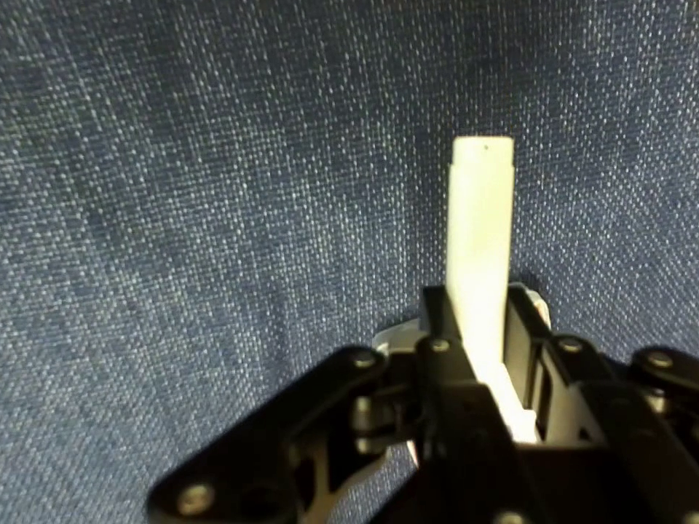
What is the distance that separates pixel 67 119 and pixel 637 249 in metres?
0.281

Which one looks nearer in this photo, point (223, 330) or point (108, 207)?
point (108, 207)

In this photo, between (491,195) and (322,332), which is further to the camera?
(322,332)

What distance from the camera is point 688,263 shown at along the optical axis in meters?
0.295

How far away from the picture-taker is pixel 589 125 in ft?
0.813

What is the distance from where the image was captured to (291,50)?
8.48 inches

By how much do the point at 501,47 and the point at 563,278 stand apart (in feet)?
0.422

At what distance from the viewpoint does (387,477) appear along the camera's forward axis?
0.339 metres

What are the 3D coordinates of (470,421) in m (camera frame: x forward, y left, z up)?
(0.092, -0.021, -0.028)

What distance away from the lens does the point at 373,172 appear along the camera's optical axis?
0.244 m

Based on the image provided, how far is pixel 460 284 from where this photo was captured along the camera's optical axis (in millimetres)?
154

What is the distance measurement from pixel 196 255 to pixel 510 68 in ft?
0.539

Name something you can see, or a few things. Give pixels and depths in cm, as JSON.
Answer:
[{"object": "marker", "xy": [479, 217], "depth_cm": 14.9}]

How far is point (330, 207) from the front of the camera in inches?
9.82

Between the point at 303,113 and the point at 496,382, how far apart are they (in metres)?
0.136

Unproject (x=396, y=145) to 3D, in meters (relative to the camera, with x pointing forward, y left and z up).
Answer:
(0.240, -0.021, 0.052)

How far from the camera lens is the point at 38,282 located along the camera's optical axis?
249mm

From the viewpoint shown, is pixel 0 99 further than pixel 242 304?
No
